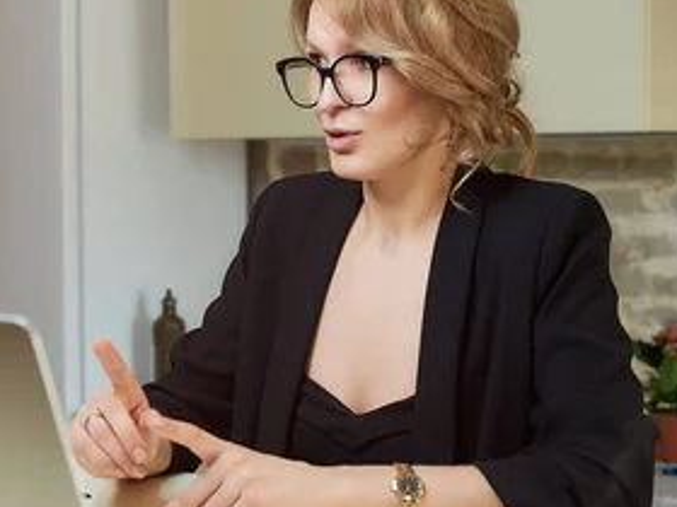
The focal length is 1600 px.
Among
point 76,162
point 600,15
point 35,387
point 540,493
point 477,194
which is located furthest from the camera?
point 76,162

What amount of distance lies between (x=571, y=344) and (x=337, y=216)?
40 centimetres

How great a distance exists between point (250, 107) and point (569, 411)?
79.8 inches

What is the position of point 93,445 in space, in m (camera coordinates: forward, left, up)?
(1.81, 0.28, -0.22)

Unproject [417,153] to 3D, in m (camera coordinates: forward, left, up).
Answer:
(1.94, -0.09, 0.12)

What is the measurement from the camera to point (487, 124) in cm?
195

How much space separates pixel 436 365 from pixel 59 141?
211 centimetres

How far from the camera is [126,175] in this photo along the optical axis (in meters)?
3.94

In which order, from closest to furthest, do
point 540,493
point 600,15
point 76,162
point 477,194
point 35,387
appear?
point 35,387
point 540,493
point 477,194
point 600,15
point 76,162

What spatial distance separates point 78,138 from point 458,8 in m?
2.09

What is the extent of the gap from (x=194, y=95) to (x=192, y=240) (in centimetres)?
50

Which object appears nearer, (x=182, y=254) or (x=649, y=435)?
(x=649, y=435)

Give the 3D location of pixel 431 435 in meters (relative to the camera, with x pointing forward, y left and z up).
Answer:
(1.87, -0.11, -0.21)

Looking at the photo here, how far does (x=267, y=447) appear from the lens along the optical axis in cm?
198

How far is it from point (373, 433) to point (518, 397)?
178 millimetres

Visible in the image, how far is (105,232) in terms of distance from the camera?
12.8ft

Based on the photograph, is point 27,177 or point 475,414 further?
point 27,177

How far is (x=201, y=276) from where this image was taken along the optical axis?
13.7ft

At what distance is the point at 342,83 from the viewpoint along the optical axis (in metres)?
1.89

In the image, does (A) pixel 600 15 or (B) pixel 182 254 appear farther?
(B) pixel 182 254

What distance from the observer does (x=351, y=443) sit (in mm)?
1916

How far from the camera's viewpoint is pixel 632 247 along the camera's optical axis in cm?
348

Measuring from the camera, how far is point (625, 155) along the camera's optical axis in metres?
3.48
